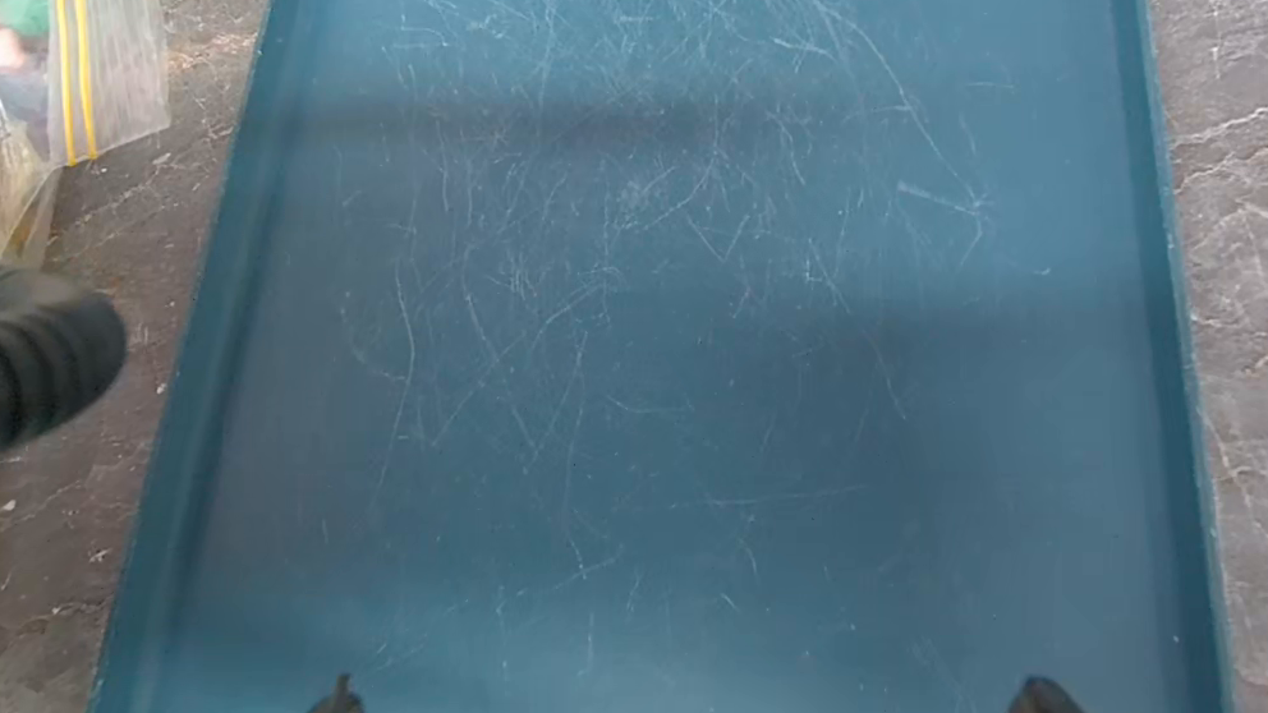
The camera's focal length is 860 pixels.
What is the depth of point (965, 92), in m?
0.242
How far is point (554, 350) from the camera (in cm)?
24.2
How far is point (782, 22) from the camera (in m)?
0.263
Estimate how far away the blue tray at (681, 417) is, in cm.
23.7
